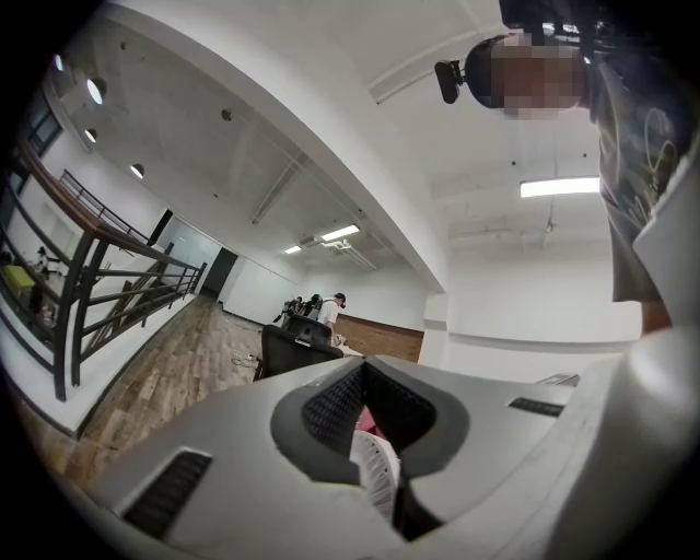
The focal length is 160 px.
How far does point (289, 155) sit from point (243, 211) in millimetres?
3474

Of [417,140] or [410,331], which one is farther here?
[410,331]

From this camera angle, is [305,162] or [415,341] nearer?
[305,162]

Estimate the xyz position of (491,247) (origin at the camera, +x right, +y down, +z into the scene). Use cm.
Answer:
(233.3, -44.9, 253.2)

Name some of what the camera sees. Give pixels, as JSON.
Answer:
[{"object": "slatted plastic grille", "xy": [378, 473]}]

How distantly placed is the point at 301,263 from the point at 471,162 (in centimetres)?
562.1

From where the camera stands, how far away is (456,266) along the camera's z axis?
9.344 ft

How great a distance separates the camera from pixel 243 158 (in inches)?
99.87

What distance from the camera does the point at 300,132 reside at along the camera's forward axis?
34.29 inches

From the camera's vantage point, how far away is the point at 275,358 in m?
0.865

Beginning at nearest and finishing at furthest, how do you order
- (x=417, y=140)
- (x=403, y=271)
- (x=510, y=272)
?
(x=417, y=140) < (x=510, y=272) < (x=403, y=271)

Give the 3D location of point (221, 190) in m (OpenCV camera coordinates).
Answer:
(-4.254, -2.452, 3.710)

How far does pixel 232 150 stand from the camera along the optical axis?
2.360 meters

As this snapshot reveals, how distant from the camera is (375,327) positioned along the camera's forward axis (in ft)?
11.529

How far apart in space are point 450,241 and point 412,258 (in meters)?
1.361

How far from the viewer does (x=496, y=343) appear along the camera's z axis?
1989 millimetres

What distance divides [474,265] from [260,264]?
18.858ft

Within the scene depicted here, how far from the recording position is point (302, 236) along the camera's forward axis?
16.675 feet
